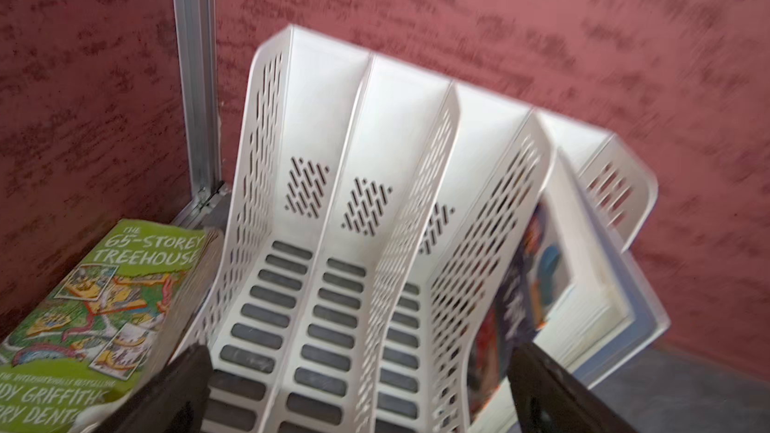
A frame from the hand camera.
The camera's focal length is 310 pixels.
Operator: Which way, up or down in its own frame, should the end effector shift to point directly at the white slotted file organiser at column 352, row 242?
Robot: down
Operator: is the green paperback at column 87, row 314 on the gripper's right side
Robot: no
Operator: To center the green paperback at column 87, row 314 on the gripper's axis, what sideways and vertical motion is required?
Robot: left: 25.2 centimeters and down: 14.5 centimeters
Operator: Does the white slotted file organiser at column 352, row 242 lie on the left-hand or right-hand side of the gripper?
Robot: left
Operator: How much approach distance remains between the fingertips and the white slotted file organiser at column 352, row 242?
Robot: about 29.5 centimeters
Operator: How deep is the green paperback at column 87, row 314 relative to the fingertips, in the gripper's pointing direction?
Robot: about 14.3 centimeters
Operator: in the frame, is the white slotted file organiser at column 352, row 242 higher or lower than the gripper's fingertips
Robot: higher
